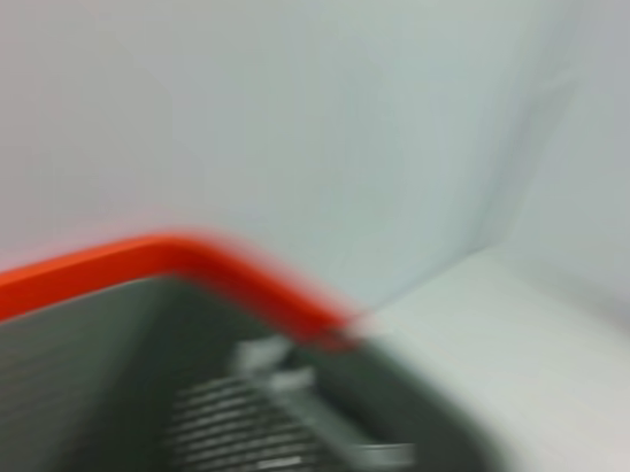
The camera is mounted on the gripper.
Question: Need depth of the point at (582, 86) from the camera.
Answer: 76.4 cm or so.

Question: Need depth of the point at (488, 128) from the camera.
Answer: 81.9 cm or so.

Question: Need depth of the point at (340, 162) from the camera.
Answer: 59.1 cm or so.

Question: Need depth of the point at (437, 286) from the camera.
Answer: 82.9 cm or so.

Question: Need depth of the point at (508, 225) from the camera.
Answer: 85.8 cm or so.

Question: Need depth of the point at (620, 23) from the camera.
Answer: 72.7 cm or so.

